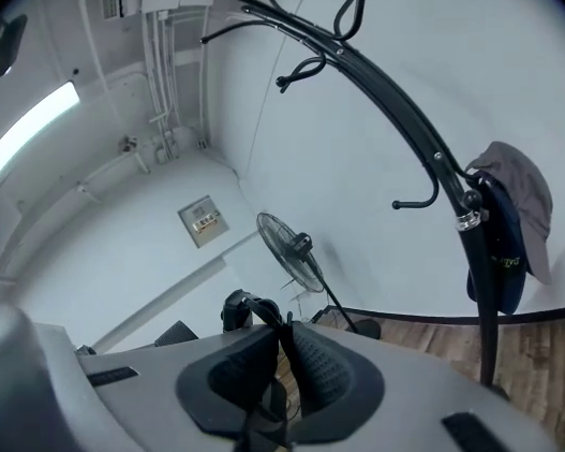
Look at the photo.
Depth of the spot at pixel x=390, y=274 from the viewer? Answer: 41.9 inches
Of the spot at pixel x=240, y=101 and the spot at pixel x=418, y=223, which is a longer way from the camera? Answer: The spot at pixel x=240, y=101
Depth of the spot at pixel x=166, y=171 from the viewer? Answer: 84.1 inches
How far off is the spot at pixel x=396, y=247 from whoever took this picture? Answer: 37.1 inches
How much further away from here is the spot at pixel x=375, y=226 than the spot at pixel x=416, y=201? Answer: 11.5 inches
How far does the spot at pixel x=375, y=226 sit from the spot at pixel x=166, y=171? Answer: 109.2 inches
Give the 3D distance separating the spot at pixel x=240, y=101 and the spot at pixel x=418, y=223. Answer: 72.7 inches
